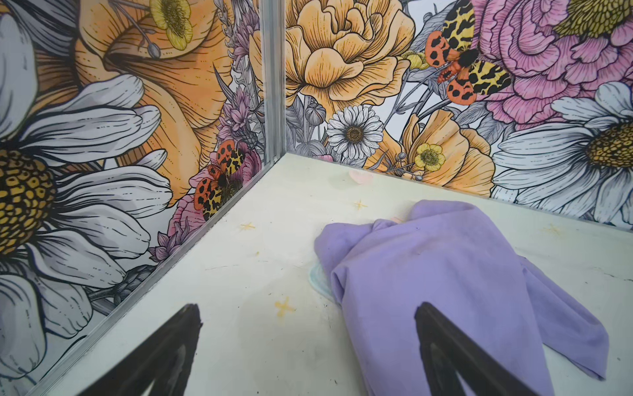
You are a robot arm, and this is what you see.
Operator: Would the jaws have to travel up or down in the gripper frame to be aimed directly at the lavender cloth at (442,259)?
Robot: down
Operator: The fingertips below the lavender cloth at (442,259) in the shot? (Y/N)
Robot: Y
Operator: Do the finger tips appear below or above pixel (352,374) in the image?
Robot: above
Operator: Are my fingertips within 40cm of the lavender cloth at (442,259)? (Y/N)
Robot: Y
